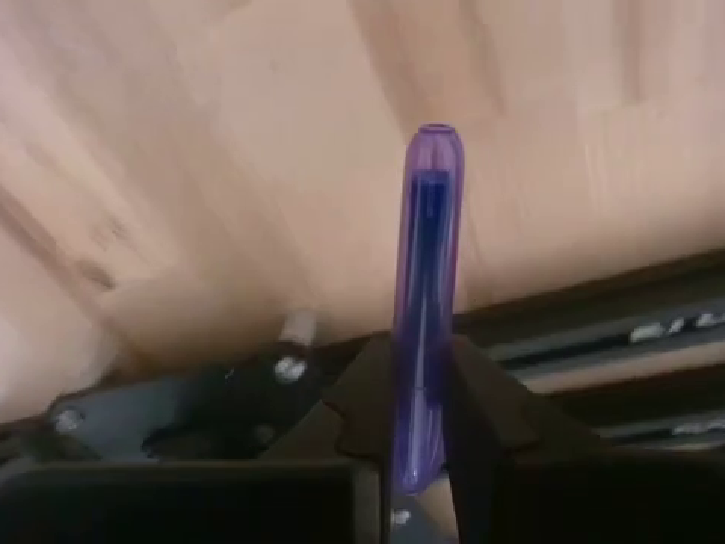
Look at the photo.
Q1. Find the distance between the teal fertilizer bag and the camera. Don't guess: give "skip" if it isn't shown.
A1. skip

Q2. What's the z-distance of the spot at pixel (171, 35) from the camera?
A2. 133 mm.

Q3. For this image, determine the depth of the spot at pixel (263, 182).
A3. 157 mm.

